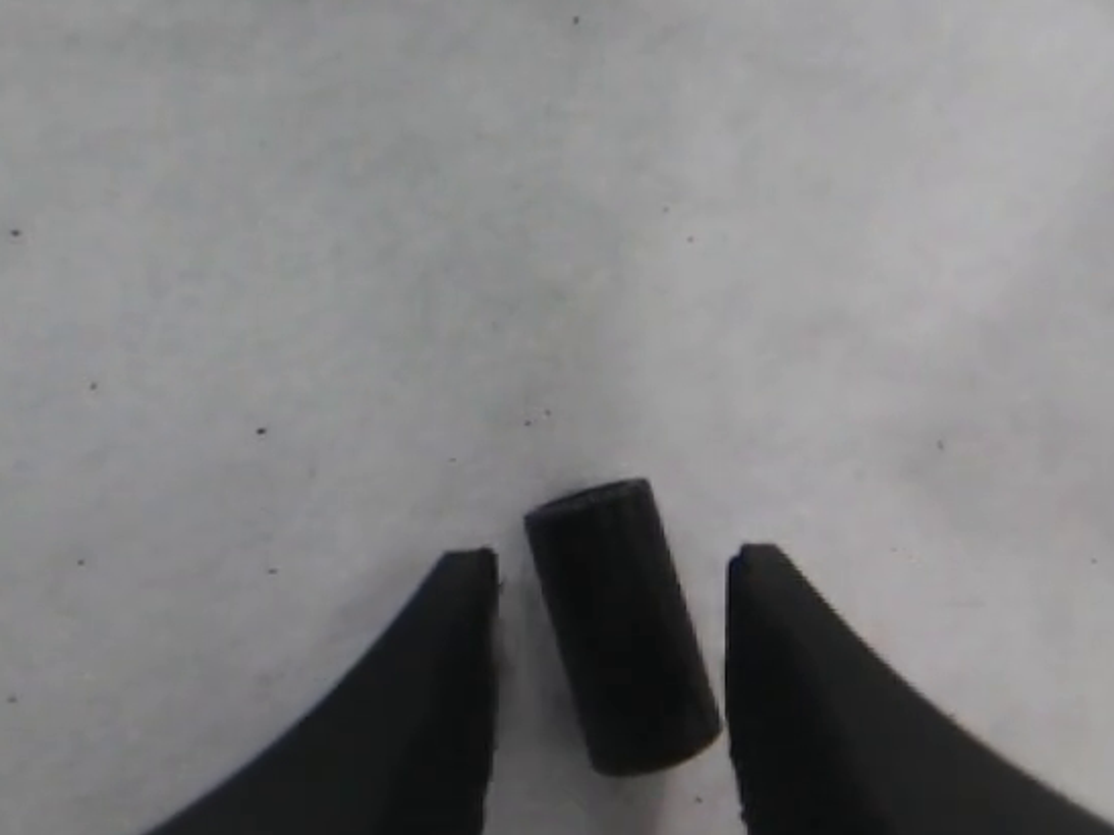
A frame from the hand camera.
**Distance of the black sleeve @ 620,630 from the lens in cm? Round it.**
12

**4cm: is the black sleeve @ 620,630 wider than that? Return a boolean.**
false

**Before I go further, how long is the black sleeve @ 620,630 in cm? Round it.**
3

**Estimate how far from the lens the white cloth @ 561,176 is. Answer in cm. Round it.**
14

